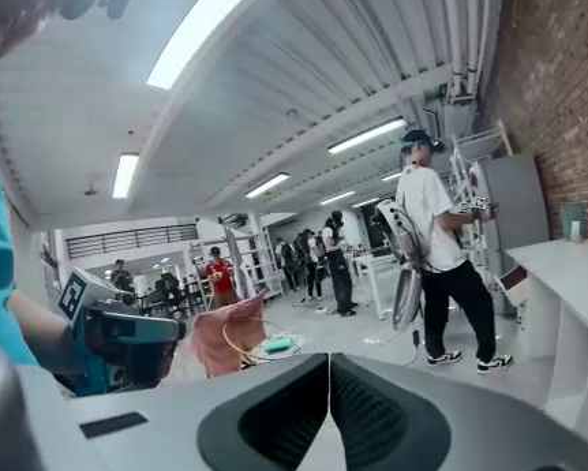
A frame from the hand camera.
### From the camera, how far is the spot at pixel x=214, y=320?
1.37 metres

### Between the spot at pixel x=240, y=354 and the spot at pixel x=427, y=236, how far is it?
1.58 metres

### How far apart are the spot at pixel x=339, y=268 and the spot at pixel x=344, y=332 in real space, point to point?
0.96 metres

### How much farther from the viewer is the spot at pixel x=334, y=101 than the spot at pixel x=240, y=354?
1.06 metres

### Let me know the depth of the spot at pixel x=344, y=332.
2.33 metres

